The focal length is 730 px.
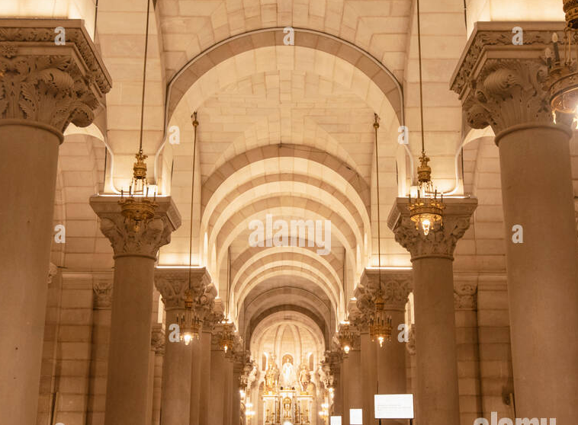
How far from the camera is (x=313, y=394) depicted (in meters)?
62.1

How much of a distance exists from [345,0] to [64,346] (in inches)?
441

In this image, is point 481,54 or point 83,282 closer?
point 481,54

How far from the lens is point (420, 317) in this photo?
502 inches

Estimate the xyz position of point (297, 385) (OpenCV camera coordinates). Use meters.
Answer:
(0.77, 15.28, 63.30)

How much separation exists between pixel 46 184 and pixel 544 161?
17.1ft

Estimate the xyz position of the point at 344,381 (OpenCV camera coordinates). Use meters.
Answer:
(2.38, 7.27, 30.81)

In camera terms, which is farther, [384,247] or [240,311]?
[240,311]

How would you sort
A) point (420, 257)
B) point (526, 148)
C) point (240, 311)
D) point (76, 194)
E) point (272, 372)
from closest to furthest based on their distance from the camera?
point (526, 148) < point (420, 257) < point (76, 194) < point (240, 311) < point (272, 372)

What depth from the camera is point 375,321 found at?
58.8 ft

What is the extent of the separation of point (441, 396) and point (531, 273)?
18.2 ft

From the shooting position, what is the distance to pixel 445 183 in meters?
14.3

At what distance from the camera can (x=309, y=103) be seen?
2000 centimetres

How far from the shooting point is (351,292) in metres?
30.7

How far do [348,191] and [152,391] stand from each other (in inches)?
389

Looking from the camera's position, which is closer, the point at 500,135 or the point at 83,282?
the point at 500,135

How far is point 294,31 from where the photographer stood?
1610cm

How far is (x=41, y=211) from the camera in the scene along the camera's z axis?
7.53 meters

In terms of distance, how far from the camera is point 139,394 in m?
12.4

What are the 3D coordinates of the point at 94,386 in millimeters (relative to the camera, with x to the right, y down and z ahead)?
(-5114, 4570, 18763)

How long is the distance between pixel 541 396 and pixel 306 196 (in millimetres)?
20774

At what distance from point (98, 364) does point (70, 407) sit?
130 centimetres

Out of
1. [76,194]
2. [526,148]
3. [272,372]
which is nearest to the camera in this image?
[526,148]
